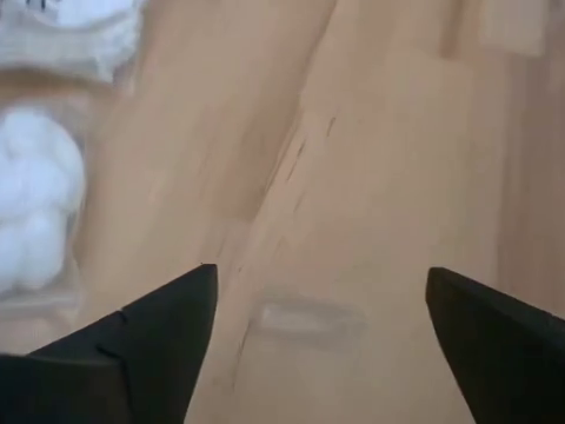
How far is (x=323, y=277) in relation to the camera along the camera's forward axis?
16.2cm

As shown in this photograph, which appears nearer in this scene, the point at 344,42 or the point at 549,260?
the point at 549,260

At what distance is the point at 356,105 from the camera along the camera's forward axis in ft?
0.675

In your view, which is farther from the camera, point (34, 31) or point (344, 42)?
point (344, 42)

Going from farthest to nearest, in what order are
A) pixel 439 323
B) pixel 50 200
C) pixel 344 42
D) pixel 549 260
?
1. pixel 344 42
2. pixel 549 260
3. pixel 50 200
4. pixel 439 323

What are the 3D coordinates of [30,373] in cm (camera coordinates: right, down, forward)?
(-2.7, 1.7, 4.1)

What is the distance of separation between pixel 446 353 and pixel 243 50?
0.191 m

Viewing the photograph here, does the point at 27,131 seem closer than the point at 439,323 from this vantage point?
No

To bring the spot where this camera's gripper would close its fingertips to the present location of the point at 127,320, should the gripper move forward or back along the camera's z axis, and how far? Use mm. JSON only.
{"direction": "back", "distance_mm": 39}

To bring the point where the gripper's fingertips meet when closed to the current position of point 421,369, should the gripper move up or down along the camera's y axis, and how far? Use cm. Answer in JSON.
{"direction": "down", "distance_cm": 4.2}

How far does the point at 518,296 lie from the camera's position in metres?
0.162

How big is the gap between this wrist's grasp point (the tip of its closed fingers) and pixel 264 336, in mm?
55

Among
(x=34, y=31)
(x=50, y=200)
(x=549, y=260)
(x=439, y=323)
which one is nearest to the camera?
(x=439, y=323)

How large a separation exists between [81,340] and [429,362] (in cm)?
13.0

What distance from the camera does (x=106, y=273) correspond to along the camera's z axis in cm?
15.8

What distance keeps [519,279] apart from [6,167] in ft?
0.711

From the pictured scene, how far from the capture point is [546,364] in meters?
0.062

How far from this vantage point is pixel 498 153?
0.196m

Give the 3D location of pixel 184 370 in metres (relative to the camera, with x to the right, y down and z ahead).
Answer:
(-0.021, 0.034, 0.083)

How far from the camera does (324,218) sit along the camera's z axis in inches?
6.86

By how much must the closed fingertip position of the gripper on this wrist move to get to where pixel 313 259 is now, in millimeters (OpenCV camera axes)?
(0, 1, 56)

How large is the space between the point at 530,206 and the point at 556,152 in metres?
0.042

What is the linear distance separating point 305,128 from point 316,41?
66 millimetres

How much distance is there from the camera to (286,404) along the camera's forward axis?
13.9 centimetres

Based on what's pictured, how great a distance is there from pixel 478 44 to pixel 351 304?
18.8cm

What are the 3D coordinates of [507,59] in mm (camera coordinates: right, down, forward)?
(139, -94, 229)

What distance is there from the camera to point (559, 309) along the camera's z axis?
0.160 m
